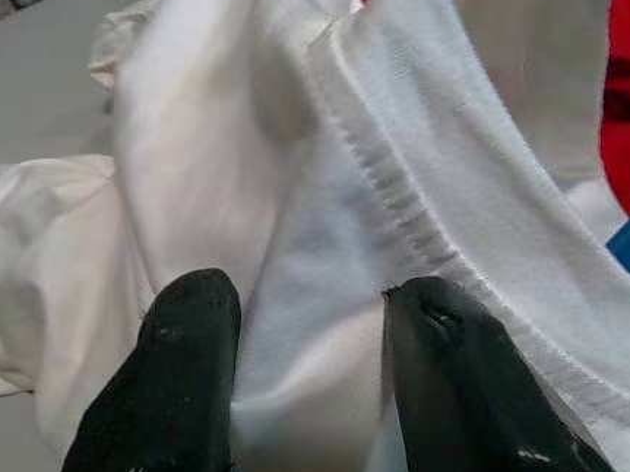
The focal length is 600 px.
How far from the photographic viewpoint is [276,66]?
0.361 ft

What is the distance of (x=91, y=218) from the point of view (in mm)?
224

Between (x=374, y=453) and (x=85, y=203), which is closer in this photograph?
(x=374, y=453)

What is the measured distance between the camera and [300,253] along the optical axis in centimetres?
9.5

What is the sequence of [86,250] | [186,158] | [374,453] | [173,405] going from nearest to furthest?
[173,405] < [374,453] < [186,158] < [86,250]

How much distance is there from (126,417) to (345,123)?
2.16 inches

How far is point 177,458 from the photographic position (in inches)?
2.33

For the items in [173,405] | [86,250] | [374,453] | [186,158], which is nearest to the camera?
[173,405]

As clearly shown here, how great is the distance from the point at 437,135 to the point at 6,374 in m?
0.242

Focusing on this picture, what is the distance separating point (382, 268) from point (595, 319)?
4.3 centimetres

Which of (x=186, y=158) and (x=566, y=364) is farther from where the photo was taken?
(x=186, y=158)

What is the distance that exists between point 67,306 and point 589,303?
0.165 metres

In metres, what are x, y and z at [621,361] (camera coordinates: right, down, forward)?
(0.057, 0.024, 0.115)

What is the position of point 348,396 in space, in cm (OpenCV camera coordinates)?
(0.6, 2.7, 9.9)

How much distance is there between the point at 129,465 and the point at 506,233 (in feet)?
0.241

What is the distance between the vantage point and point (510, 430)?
0.065 metres

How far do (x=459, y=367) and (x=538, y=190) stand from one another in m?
0.042

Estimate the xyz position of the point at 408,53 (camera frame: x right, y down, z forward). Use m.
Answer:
(0.014, -0.028, 0.093)

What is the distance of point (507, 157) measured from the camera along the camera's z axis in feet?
0.327

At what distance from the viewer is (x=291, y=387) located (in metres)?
0.096

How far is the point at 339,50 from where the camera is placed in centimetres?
9.3

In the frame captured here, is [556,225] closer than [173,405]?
No

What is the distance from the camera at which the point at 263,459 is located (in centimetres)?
9.6
